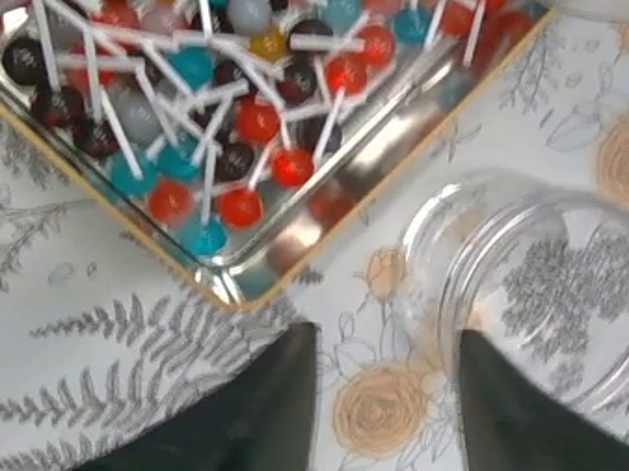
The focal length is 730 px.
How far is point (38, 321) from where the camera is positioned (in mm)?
246

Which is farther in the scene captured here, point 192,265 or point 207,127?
point 192,265

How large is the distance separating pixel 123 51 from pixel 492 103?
133 millimetres

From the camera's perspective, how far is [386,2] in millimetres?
240

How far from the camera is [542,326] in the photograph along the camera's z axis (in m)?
0.299

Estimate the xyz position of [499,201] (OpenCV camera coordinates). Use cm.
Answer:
(7.3, -1.3, 28.2)

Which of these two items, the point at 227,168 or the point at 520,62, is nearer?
the point at 227,168

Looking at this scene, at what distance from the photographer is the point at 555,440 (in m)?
0.084

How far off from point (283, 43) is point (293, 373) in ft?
0.474

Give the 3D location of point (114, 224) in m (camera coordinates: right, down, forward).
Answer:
(-0.065, -0.004, 0.246)

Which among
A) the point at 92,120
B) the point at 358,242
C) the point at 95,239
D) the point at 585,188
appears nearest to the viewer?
the point at 92,120

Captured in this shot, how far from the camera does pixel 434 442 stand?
0.298 m

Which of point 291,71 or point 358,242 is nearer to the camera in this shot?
point 291,71

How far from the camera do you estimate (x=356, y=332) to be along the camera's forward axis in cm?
27.7

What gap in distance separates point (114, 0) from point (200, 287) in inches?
3.51

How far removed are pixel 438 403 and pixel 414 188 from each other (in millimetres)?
90

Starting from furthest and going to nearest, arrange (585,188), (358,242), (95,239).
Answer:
(585,188), (358,242), (95,239)

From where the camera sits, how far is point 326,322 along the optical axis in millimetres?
273

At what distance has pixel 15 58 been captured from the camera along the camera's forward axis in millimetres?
215

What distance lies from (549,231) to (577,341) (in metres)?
0.053

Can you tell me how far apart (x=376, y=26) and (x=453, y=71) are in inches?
1.41

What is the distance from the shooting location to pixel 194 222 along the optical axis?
241 millimetres

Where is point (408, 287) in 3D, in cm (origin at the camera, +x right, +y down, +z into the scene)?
(3.6, 2.0, 27.9)
